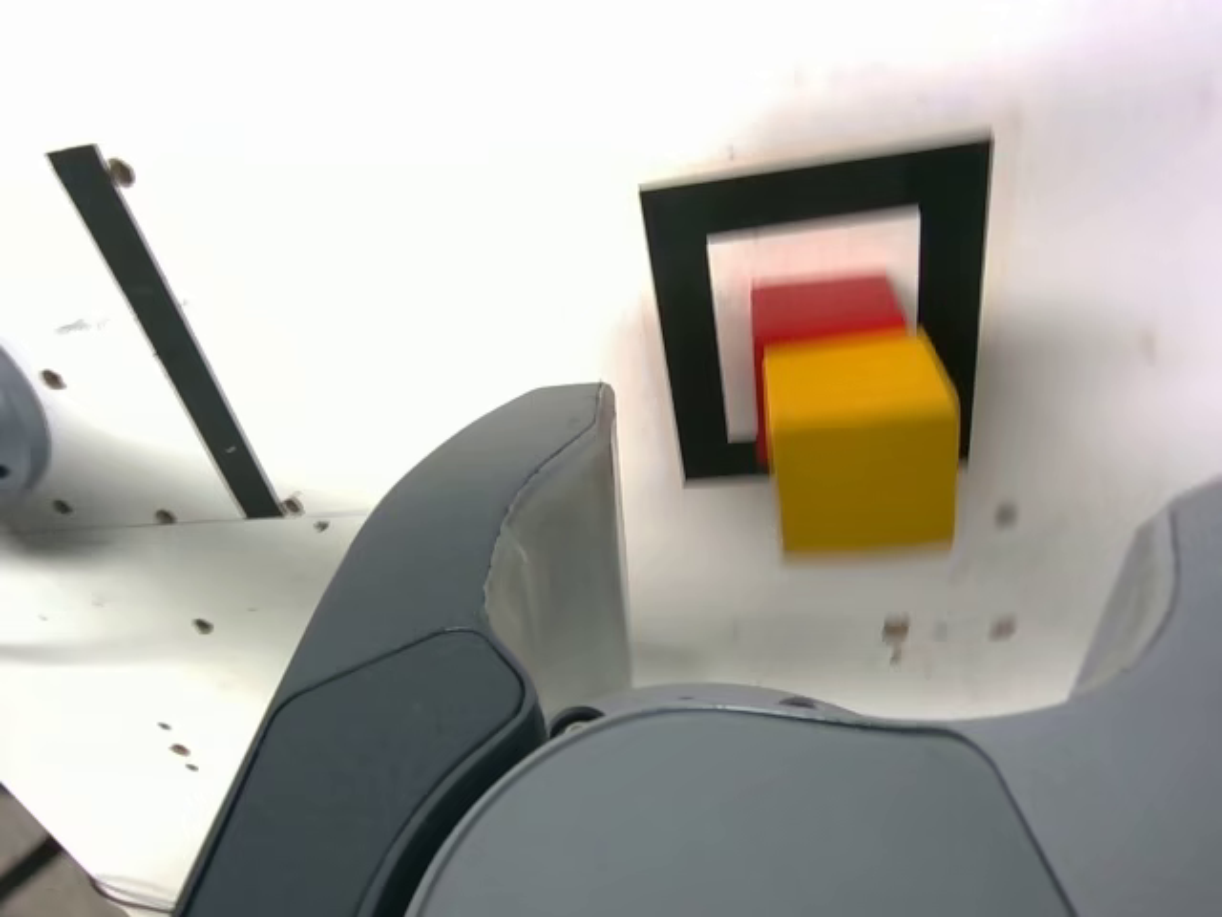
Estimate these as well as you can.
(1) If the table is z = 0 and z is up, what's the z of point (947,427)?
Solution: 3.0 inches.
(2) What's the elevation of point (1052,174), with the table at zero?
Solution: 0.0 inches.
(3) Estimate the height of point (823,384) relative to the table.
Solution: 2.5 inches.
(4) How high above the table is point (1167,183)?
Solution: 0.0 inches.
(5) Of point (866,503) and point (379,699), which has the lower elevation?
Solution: Point (866,503).
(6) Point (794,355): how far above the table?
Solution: 1.9 inches.
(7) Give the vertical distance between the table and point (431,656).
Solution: 7.1 inches.
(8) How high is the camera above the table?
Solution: 9.0 inches.
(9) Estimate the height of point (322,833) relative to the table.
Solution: 7.8 inches.
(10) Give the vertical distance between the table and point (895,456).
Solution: 3.0 inches.
